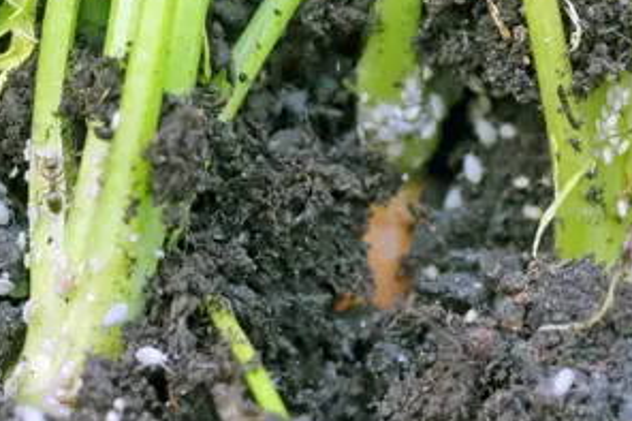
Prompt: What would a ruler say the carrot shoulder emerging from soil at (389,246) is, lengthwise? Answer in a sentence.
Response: The object referred to as the carrot shoulder emerging from soil at (389,246) is roughly 1.3 cm long.

